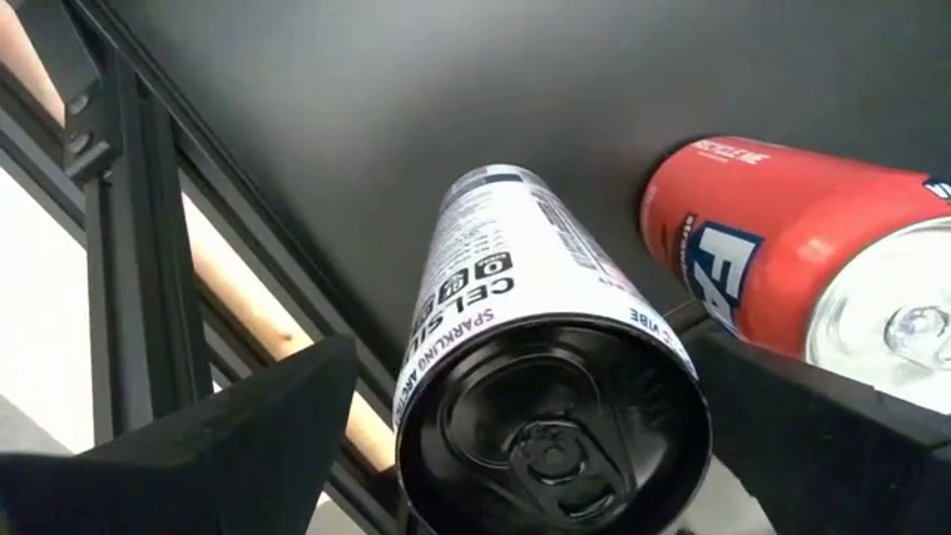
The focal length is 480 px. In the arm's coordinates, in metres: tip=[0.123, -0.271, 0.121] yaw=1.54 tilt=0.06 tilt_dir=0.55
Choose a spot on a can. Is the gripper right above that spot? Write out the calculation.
Can: pixel (553, 416)
Going straight down, the gripper lands at: (524, 356)
Error right in the picture ≈ 0.001 m
Error up in the picture ≈ 0.010 m (measured in the arm's xy plane; from this camera angle, the point appears below the landing spot)
Picture right, in the arm's axes = (cos(yaw), sin(yaw)) = (cos(1.54), sin(1.54)) = (0.031, 1.000)
Picture up, in the arm's axes = (-sin(yaw), cos(yaw)) = (-1.000, 0.031)
Move = error right × picture right + error up × picture up = 0.001 × (0.031, 1.000) + 0.010 × (-1.000, 0.031) = (-0.010, 0.001) m
Goal = tip + move = (0.123, -0.271) + (-0.010, 0.001) = (0.113, -0.270) m
Length of the move = √((-0.010)² + 0.001²) = 0.010 m
Lined up (within 0.02 m)? 0.010 < 0.02, so yes
